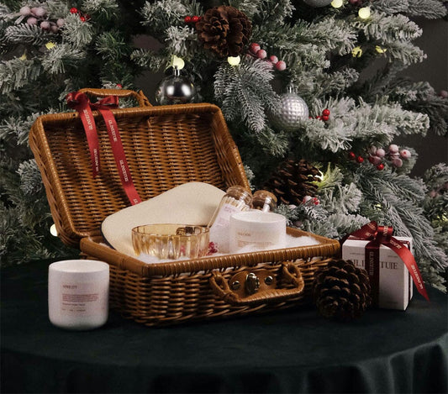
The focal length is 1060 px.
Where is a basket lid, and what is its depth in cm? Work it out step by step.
Position in the image: (147, 159)
Endpoints: (43, 179), (231, 139)
Size in pixels = √((231 - 43)² + (179 - 139)²) = 192 px
Actual size ≈ 31.1 cm
Depth = focal length · actual size / size in pixels = 1060 · 31.1 / 192 = 171.7 cm
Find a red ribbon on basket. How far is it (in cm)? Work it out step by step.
Position in the image: (113, 135)
Endpoints: (83, 93), (136, 203)
Size in pixels = √((136 - 83)² + (203 - 93)²) = 122 px
Actual size ≈ 19.2 cm
Depth = focal length · actual size / size in pixels = 1060 · 19.2 / 122 = 166.8 cm
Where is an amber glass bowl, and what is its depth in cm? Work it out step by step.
Position in the image: (171, 240)
Endpoints: (132, 239), (208, 242)
Size in pixels = √((208 - 132)² + (242 - 239)²) = 76 px
Actual size ≈ 10.2 cm
Depth = focal length · actual size / size in pixels = 1060 · 10.2 / 76 = 142.3 cm
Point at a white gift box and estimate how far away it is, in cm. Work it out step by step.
Position in the image: (383, 273)
Endpoints: (352, 236), (408, 303)
Size in pixels = √((408 - 352)² + (303 - 236)²) = 87 px
Actual size ≈ 11.8 cm
Depth = focal length · actual size / size in pixels = 1060 · 11.8 / 87 = 143.8 cm
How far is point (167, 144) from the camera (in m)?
1.75
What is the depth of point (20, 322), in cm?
137.5
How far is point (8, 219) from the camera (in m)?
2.01
